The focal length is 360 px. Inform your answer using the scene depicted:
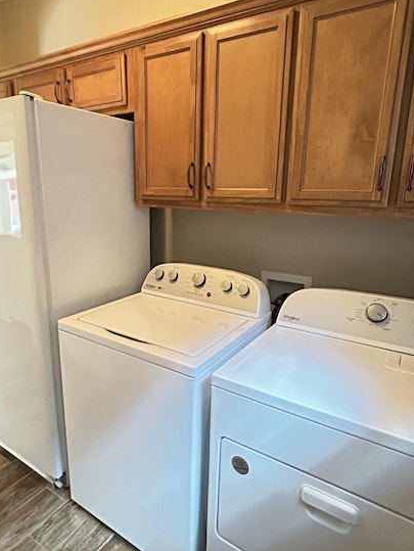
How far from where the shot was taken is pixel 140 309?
1.66m

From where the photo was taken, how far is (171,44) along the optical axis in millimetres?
1547

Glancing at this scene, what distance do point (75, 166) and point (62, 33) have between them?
55.4 inches

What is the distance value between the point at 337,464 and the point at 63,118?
154 centimetres

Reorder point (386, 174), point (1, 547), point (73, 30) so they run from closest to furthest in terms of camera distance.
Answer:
point (386, 174) → point (1, 547) → point (73, 30)

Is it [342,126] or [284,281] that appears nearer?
[342,126]

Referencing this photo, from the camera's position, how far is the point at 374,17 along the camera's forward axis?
46.5 inches

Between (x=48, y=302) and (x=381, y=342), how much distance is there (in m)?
1.32

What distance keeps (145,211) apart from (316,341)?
3.70 ft

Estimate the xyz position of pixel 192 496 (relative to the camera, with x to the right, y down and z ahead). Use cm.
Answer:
(-5, 75, 123)

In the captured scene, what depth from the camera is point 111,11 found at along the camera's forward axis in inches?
82.0

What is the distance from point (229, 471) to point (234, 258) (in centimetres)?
110

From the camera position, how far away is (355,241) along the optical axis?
165 centimetres

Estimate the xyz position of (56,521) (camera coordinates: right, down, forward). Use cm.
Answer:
(-68, 110, 159)

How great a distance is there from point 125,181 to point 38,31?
1563mm

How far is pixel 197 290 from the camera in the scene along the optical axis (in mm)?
1753

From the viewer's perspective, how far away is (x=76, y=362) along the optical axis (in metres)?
1.45

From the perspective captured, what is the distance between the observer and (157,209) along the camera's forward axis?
2.19m

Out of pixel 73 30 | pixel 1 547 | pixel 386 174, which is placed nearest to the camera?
pixel 386 174

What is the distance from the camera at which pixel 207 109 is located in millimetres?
1524

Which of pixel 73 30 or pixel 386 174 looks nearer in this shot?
pixel 386 174

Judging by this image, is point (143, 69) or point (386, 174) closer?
point (386, 174)

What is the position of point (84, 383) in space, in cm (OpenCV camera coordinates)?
(-50, 44, 144)
